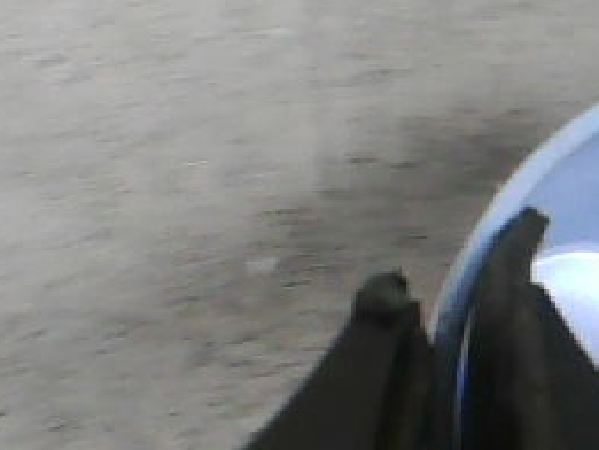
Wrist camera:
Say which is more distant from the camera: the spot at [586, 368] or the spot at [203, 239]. The spot at [203, 239].
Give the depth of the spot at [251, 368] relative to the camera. 28.6 cm.
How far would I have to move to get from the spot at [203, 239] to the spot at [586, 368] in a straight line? 20.0 cm.
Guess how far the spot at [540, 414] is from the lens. 8.9 cm.
